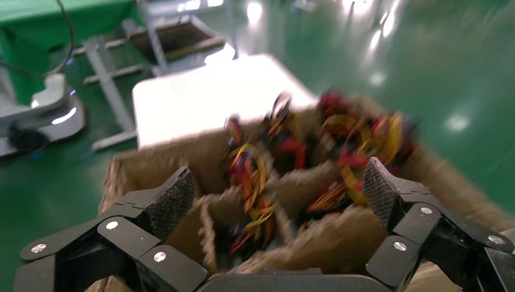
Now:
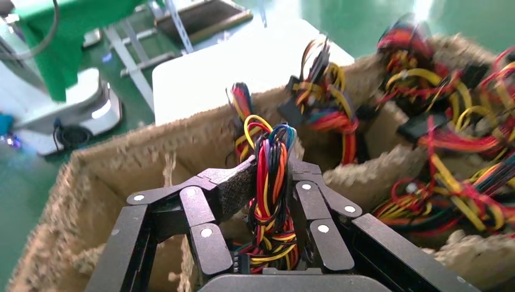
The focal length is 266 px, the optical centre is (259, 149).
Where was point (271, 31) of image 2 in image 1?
[243, 65]
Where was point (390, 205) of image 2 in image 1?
[322, 196]
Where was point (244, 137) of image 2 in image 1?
[235, 151]
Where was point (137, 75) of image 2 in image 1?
[109, 85]
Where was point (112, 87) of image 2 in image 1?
[77, 94]
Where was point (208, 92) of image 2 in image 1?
[186, 111]
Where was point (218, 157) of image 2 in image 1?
[213, 163]
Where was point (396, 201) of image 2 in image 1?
[325, 194]
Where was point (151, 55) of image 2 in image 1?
[119, 65]
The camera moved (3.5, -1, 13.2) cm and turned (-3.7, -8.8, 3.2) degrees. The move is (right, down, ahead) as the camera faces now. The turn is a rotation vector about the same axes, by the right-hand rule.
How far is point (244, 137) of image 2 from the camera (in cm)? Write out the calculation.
Same point in image 1: (235, 151)
Lens distortion: small
With the camera's turn undone = (235, 151) rotated by (3.7, 8.8, -3.2) degrees = (276, 134)
Disparity in x = 276 − 244 = 32 px
Pixels from centre = 276 − 259 = 17 px
Depth = (focal length × move right − pixels from centre × move ahead) / disparity = (266 × 3.5 − 17 × 13.2) / 32 = (931 − 224.4) / 32 = 706.6 / 32 = 22.1 cm
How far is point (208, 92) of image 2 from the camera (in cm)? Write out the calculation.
Same point in image 1: (186, 111)
Lens distortion: small
With the camera's turn undone = (186, 111) rotated by (3.7, 8.8, -3.2) degrees = (226, 98)
Disparity in x = 226 − 208 = 18 px
Pixels from centre = 226 − 259 = -33 px
Depth = (focal length × move right − pixels from centre × move ahead) / disparity = (266 × 3.5 − (-33) × 13.2) / 18 = (931 − (-435.6)) / 18 = 1366.6 / 18 = 75.9 cm
